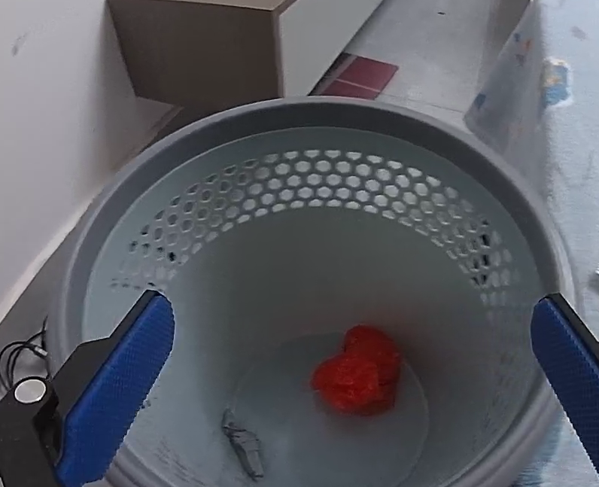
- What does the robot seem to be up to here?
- Dropping or picking up items in a basket
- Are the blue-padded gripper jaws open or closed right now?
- Open
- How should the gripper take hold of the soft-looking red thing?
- Gently, with a light pinch
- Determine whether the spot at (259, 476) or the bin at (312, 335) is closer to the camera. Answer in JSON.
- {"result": "spot at (259, 476)"}
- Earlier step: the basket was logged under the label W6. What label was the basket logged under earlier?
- The basket was logged under the label W6.
